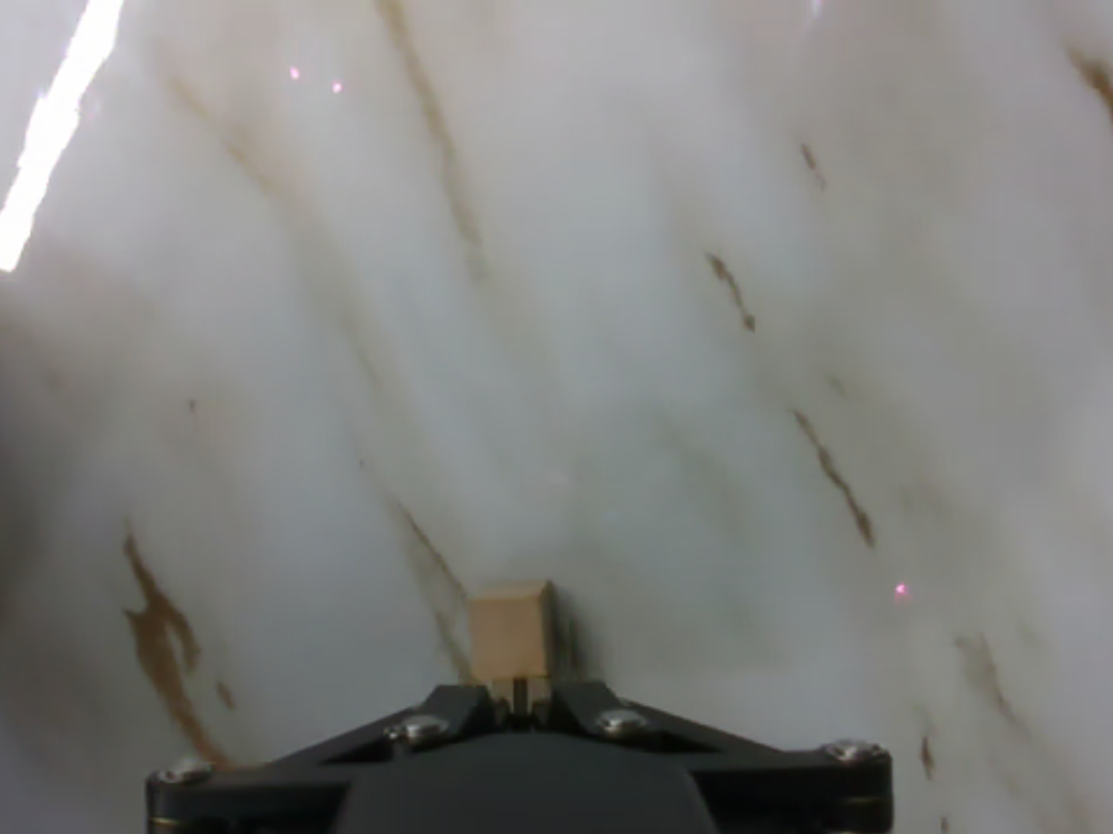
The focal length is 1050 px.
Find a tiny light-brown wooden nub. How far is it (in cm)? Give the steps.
Location: (514, 607)
Edges: (470, 631), (551, 631)
Size in pixels = 551 - 470 = 81 px
True size: about 2.0 cm
Distance = focal length * true size / size in pixels = 1050 * 2.0 / 81 = 25.9 cm
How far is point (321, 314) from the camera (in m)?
0.286
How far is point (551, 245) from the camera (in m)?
0.274
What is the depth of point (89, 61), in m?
0.296
